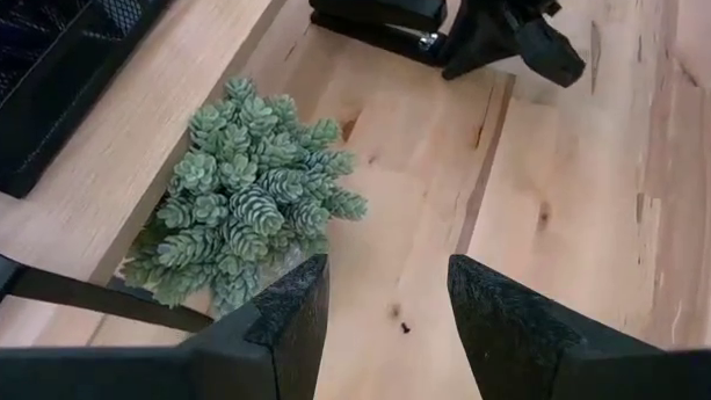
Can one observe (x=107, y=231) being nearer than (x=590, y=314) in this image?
Yes

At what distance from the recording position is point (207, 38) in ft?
0.716

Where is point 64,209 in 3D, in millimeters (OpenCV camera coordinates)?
(-139, 4, 178)

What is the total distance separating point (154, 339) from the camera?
0.968 ft

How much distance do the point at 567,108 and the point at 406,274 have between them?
0.216 meters

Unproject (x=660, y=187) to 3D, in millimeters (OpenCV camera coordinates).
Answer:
(249, -10, 302)

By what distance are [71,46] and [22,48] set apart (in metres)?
0.031

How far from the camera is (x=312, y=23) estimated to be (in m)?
0.425

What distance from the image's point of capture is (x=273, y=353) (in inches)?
2.23

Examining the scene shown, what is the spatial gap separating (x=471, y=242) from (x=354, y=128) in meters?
0.151

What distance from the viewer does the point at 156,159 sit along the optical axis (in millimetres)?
185

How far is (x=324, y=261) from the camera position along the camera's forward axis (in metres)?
0.101

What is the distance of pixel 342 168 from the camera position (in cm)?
23.1

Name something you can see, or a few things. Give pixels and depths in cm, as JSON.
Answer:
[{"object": "fuzzy green plant", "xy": [245, 209], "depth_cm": 18.4}]

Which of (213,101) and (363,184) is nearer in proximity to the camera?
(213,101)

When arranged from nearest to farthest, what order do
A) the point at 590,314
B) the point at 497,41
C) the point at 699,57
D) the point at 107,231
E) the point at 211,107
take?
the point at 107,231, the point at 211,107, the point at 590,314, the point at 497,41, the point at 699,57

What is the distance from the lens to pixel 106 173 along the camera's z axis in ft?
0.605

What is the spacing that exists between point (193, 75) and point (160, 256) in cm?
9.9
